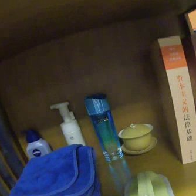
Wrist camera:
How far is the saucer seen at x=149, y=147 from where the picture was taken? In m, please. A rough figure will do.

0.44m

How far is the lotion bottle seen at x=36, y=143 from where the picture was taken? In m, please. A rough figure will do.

0.48m

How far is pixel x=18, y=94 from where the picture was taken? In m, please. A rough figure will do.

0.51m

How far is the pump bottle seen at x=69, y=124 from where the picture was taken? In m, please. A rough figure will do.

0.47m

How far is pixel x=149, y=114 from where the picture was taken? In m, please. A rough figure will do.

0.50m

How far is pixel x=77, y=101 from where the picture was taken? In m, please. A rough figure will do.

0.50m

